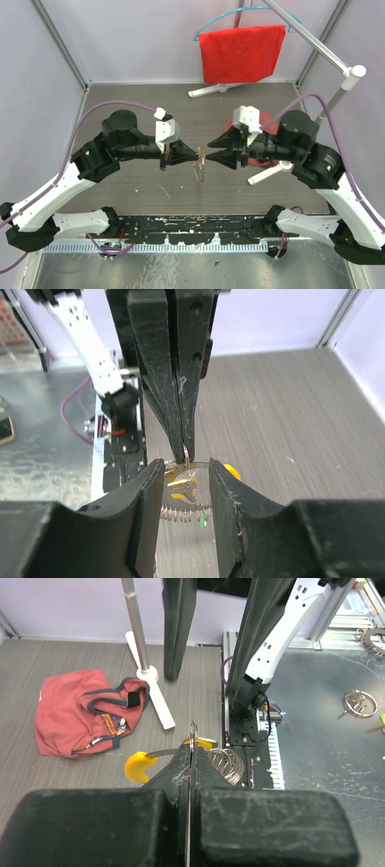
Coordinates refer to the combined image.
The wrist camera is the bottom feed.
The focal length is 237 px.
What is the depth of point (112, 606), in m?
0.693
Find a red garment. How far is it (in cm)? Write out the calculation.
Pixel: (85, 719)
Edges: (36, 708), (138, 720)
Size in the image = √((138 - 36)² + (720 - 708)²) = 103 px
True size ≈ 25.9 cm
Depth = focal length · true size / size in the image = 237 · 25.9 / 103 = 59.6 cm
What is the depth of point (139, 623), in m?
0.507
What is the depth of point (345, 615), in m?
0.816
